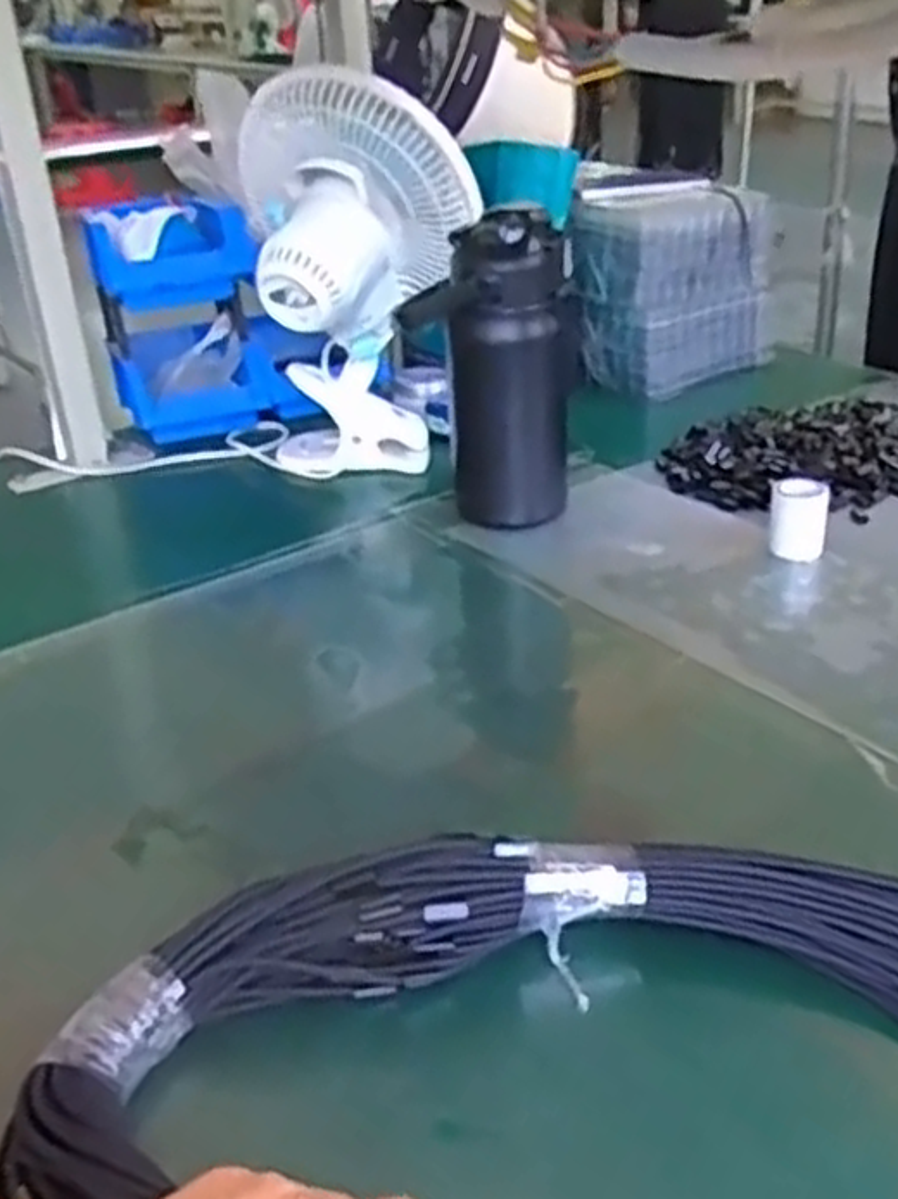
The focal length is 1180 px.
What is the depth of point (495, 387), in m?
0.889
